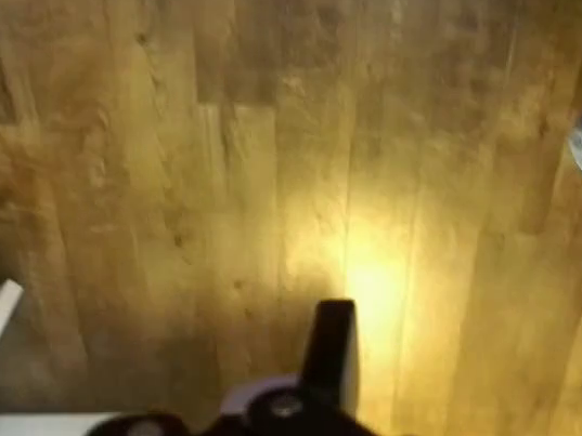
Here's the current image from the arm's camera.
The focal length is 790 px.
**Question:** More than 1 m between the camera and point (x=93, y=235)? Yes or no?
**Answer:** Yes

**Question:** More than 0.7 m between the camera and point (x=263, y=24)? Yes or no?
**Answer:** Yes

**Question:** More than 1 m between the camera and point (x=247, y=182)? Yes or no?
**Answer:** Yes

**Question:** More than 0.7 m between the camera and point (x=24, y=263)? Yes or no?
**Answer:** Yes

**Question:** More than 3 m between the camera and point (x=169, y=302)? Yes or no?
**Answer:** No

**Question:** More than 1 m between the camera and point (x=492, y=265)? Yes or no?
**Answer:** Yes

